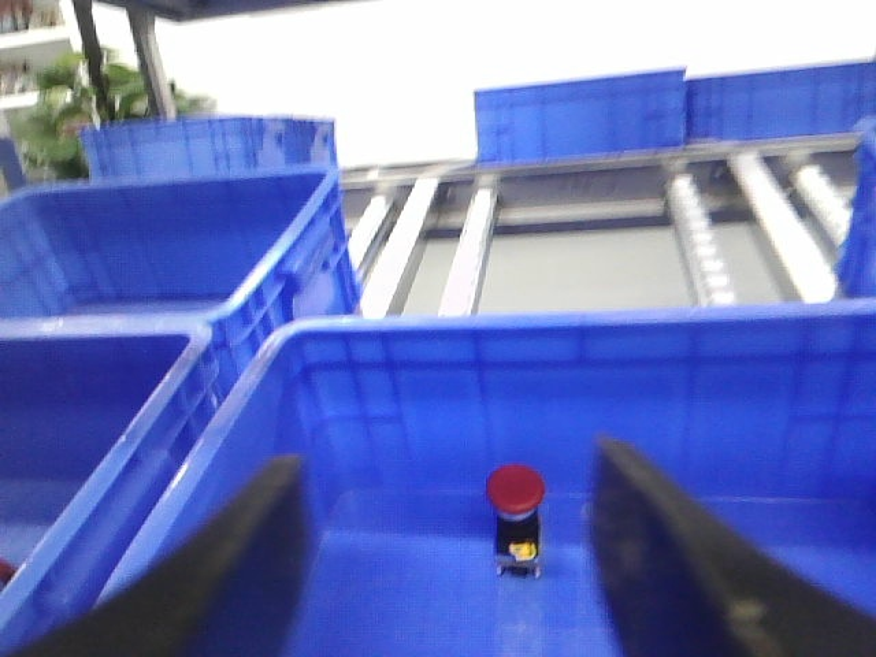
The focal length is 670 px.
Determine if the red button at <515, 486> is positioned left of the end effector.
(A) Yes (B) No
B
Along the approach direction, how far is the red button at <515, 486> past the fingertips?
(A) 42.2 cm (B) 67.3 cm (C) 26.4 cm (D) 107.5 cm
C
